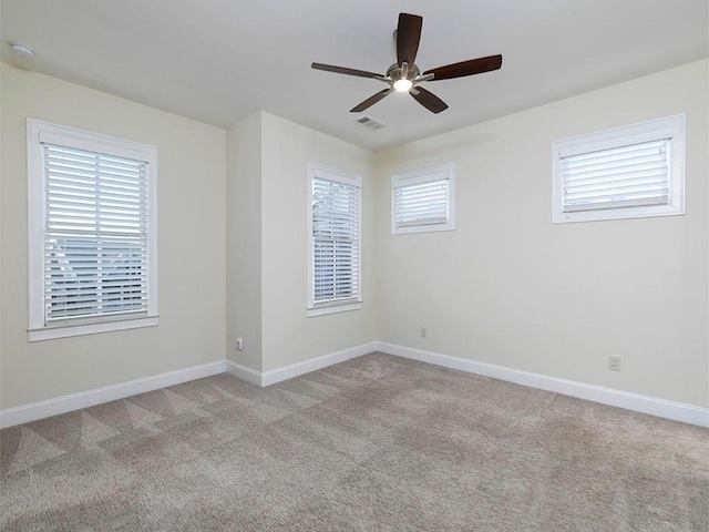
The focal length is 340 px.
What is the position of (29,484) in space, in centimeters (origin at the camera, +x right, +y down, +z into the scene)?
(-187, 126, 196)

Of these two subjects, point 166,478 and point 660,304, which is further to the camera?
point 660,304

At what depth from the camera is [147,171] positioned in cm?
338

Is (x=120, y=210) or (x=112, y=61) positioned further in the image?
(x=120, y=210)

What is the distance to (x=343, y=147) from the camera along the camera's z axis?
4438 mm

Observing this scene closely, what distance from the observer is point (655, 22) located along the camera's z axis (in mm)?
2201

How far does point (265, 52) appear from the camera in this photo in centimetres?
253

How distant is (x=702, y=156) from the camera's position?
2.65 m

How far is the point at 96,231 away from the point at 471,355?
4.00m

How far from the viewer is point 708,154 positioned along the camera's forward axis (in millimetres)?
2629

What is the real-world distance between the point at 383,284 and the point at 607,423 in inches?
112

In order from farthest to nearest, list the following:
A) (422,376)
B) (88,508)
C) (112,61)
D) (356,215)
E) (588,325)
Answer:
(356,215) > (422,376) > (588,325) > (112,61) > (88,508)

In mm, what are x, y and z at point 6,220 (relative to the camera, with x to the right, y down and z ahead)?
(-2683, -354, 2633)

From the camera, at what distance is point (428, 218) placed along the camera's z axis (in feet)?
14.2

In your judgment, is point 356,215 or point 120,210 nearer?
point 120,210

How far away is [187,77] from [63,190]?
1.42m

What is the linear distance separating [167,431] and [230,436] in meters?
0.51

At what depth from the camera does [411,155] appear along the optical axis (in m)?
4.48

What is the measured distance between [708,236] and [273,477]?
3.59 meters

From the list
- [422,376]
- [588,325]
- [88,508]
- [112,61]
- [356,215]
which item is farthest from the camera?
[356,215]

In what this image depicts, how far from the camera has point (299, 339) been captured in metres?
3.91

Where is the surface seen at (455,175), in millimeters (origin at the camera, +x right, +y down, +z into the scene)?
(1203, -1072, 4059)

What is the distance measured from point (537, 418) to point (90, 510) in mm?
3047
